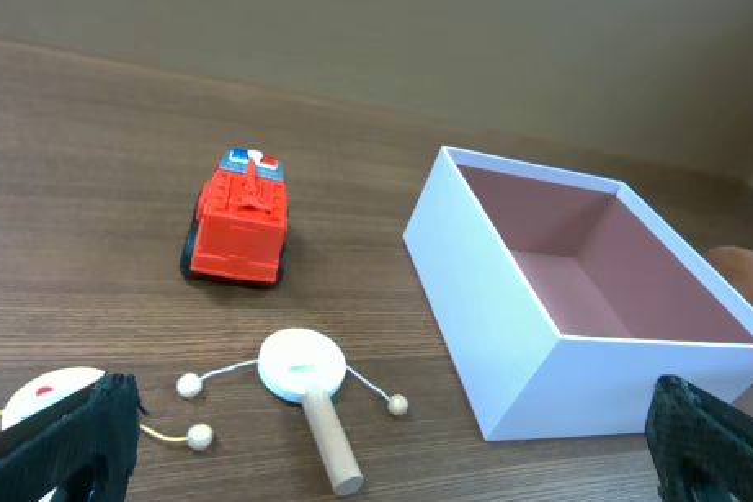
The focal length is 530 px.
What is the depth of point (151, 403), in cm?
26.2
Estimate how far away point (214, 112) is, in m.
0.52
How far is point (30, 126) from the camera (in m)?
0.41
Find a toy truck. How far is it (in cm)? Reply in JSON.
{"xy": [234, 252], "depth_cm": 30.7}
